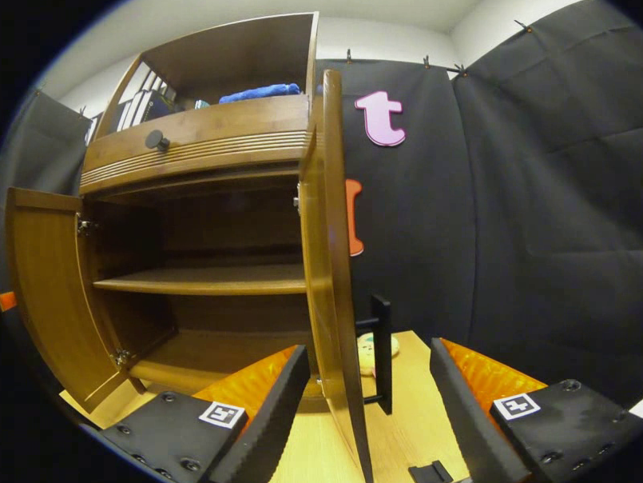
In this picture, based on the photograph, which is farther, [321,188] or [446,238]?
[446,238]

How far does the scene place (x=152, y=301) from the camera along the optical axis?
0.70 m

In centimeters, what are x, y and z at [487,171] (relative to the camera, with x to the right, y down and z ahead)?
(64.6, -31.8, 81.9)

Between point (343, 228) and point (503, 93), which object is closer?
point (343, 228)

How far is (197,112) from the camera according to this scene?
0.40 meters

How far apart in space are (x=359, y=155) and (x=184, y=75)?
78.9cm

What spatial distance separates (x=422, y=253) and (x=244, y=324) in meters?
0.71

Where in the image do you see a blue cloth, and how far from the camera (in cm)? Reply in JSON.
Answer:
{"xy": [259, 92], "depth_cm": 43.0}

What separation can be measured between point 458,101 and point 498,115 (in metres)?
0.28

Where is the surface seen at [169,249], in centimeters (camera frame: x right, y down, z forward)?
(-51.1, 3.0, 74.8)

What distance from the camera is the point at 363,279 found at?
0.96 m

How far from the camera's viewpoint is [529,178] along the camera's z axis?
0.64 meters

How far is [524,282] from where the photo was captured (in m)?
0.67

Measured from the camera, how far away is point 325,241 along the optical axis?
0.15m

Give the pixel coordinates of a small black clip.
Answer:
(430, 474)

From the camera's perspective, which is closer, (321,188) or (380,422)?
(321,188)

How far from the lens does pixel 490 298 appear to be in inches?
32.03

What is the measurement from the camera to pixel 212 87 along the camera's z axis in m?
0.76

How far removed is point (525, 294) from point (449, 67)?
4.164 feet
